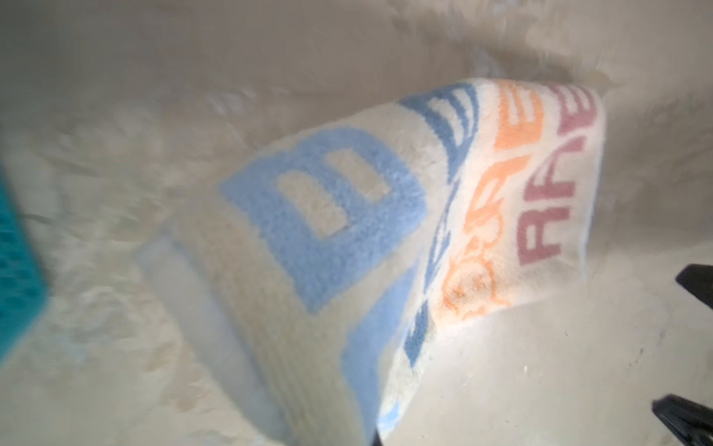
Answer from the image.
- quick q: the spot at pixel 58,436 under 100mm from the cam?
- nope
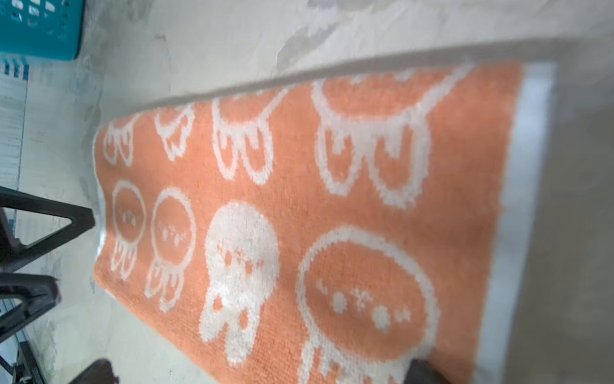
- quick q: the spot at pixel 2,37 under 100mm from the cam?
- nope
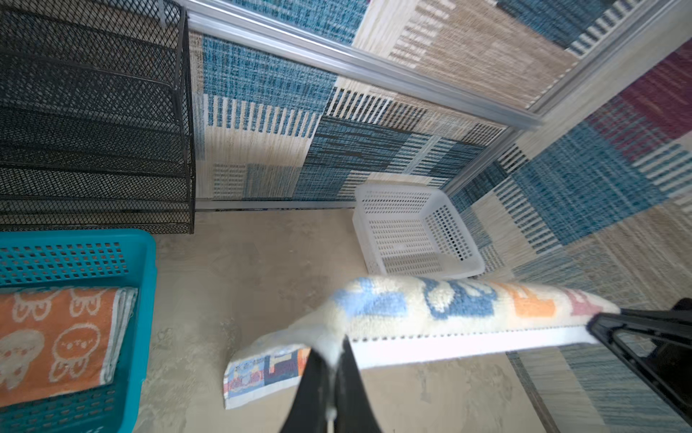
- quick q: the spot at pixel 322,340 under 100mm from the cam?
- yep
